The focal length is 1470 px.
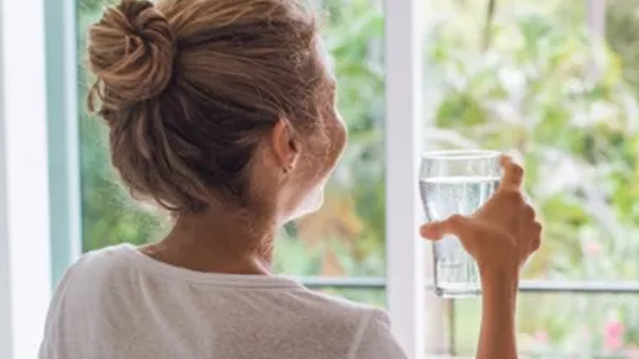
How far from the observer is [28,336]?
3801 mm

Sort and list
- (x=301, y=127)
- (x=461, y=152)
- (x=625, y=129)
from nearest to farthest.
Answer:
1. (x=301, y=127)
2. (x=461, y=152)
3. (x=625, y=129)

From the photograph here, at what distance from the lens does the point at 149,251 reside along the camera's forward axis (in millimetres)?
1442

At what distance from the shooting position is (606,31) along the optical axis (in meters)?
3.53

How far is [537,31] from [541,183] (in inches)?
14.6

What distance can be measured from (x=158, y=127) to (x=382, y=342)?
0.96 feet

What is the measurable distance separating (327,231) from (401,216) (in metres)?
0.27

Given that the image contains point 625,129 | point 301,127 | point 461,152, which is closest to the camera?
point 301,127

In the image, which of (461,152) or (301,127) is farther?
(461,152)

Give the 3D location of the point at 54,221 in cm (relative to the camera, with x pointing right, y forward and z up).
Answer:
(-71, 396, -11)

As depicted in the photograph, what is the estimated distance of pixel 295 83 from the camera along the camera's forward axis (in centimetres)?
137

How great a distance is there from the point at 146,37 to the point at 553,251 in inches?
92.8

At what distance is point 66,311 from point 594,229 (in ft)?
7.61

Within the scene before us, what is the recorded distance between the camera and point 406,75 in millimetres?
3494

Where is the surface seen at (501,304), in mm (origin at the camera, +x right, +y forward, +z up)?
(175, 1414, -120)

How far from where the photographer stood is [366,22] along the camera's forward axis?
367 cm

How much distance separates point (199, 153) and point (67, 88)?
265cm

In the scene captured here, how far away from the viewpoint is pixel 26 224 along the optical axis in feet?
12.4

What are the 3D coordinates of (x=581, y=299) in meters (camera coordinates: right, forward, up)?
(0.64, 3.58, -0.29)

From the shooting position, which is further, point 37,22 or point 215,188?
point 37,22

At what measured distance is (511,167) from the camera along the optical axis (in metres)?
1.46

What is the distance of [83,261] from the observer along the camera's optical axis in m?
1.46
